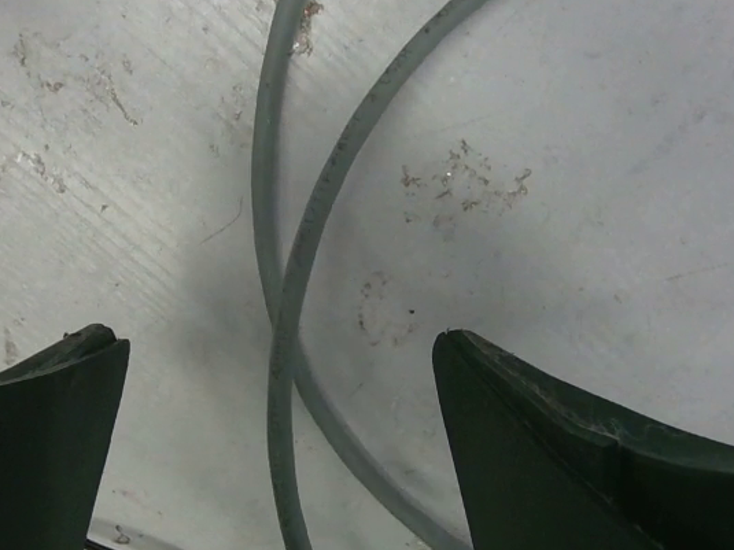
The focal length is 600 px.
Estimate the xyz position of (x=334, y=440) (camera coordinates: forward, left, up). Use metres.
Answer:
(0.203, 0.012, -0.056)

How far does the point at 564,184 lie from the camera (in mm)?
188

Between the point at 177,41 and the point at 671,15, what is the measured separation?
0.141m

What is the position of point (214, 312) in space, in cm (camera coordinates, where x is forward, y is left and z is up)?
(18.8, 4.9, -1.2)

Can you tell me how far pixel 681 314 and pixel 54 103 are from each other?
205 mm

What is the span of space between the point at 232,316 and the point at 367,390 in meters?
0.051

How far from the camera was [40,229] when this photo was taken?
0.176 m

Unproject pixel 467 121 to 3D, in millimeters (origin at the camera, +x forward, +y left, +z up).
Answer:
(180, -29, 45)

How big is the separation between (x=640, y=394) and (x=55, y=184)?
19.9 cm

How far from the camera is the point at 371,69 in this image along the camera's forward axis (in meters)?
0.174

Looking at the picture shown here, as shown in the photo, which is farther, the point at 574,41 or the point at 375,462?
the point at 375,462

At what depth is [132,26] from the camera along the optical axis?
0.164 metres

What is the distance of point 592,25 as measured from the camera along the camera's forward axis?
0.579ft

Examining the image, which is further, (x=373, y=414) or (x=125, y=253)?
(x=373, y=414)

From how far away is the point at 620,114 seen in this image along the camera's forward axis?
18.4 centimetres

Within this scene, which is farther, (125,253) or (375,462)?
(375,462)

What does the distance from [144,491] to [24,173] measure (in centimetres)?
11.5

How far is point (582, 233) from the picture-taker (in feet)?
0.629

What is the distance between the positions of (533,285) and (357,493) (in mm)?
92

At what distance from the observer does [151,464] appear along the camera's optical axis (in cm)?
19.9

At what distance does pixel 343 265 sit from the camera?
18.8cm
